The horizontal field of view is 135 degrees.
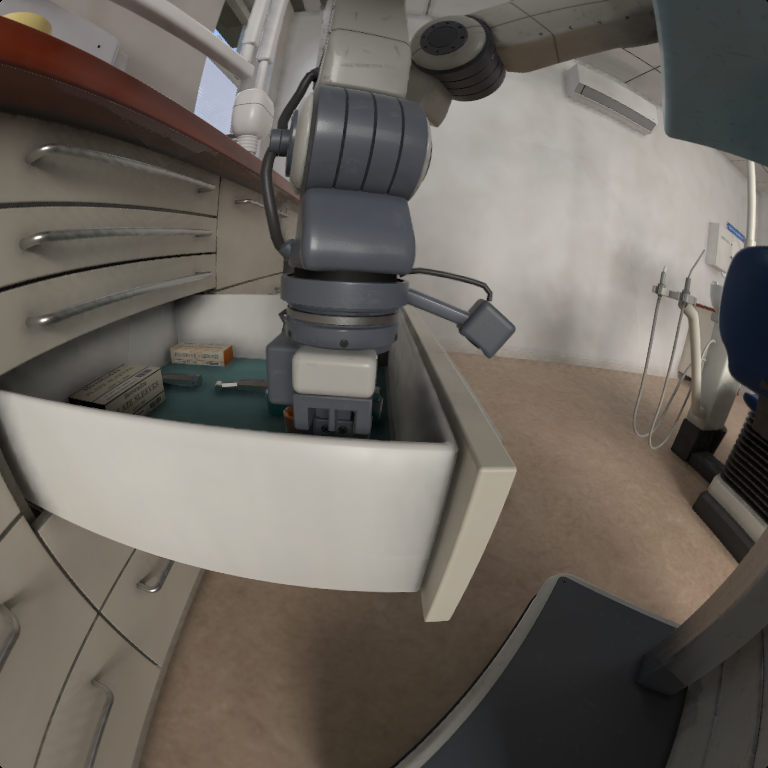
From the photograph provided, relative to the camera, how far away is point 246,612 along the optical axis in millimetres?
519

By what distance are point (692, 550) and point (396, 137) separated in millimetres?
1310

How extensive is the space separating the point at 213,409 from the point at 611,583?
3.210ft

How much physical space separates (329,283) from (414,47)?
1.048ft

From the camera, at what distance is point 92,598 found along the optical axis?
20.7 cm

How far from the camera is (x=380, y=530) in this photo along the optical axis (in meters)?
0.166

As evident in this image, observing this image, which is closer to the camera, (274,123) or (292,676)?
(292,676)

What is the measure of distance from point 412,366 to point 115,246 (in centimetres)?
36.5

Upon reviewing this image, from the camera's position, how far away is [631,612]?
0.331 metres

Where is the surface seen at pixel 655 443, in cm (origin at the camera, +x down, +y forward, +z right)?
(31.2, 127.5, 142.4)

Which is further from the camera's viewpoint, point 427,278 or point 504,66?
point 427,278

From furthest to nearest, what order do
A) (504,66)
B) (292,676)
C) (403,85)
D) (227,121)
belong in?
(227,121)
(292,676)
(504,66)
(403,85)

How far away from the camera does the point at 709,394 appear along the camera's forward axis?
3.243 ft

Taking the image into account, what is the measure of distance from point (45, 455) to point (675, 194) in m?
3.857

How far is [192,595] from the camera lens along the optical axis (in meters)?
0.513

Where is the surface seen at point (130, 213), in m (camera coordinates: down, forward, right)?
(-0.207, 0.273, -0.308)

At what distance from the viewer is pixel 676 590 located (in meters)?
0.513

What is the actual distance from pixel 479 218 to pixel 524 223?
0.349 meters

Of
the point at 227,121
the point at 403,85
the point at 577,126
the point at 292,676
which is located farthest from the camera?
the point at 577,126

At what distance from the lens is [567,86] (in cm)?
149.8

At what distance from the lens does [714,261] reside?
1.893 metres

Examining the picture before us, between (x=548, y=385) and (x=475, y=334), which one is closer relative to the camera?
(x=475, y=334)

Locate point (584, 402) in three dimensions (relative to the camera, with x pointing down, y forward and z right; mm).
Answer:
(111, 1704, 1204)
